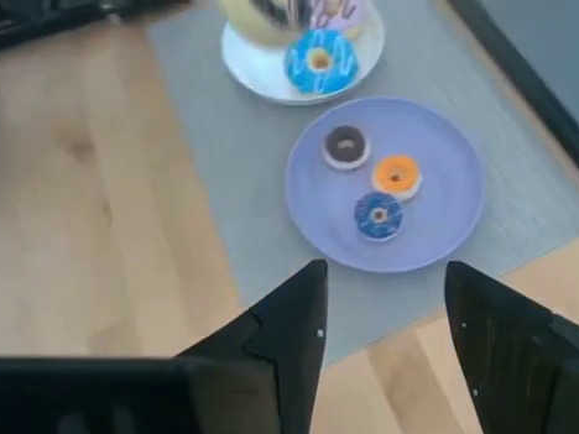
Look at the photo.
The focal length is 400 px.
Operator: how far sideways is the blue donut at [319, 57] from the tool tip
I need it in cm.
Robot: In the left-right direction, the blue donut at [319, 57] is displaced from the claw by 4.1 centimetres left.
Operator: How far in the gripper's pointing direction does the blue donut at [319, 57] lie beyond the fingertips? I need it in cm.
Robot: To be level with the blue donut at [319, 57], the gripper must still advance 39.2 centimetres.
